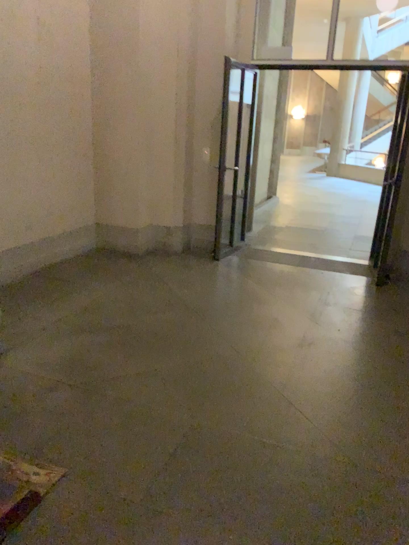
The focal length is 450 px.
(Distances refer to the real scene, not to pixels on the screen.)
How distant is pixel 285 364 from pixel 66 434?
4.72 feet

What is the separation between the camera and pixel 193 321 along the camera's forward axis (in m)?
3.54

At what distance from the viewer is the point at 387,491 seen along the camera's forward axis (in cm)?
198

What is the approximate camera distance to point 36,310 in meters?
3.58

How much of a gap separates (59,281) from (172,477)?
2.68m

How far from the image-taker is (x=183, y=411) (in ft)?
8.03

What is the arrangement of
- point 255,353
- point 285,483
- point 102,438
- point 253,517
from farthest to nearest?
1. point 255,353
2. point 102,438
3. point 285,483
4. point 253,517

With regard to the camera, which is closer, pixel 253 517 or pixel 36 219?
pixel 253 517

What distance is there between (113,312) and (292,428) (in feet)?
5.89

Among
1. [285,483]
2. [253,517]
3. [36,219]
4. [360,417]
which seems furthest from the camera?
[36,219]

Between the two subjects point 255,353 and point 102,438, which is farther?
point 255,353

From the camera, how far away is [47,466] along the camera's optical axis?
2.00 m

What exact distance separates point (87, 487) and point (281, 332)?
191cm

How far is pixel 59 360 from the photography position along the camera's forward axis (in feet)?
9.45

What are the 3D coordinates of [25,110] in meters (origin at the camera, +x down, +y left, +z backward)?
(-1.40, 1.57, -3.97)

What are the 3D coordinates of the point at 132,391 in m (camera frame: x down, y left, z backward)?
(0.69, 0.42, -2.59)

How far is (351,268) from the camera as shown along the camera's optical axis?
16.4 ft

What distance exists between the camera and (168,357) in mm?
2988

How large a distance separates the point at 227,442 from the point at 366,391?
3.24 feet

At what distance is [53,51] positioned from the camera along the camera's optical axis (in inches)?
169

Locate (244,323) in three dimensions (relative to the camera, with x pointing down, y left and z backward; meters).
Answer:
(0.41, -0.31, -3.55)

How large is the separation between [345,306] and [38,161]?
122 inches
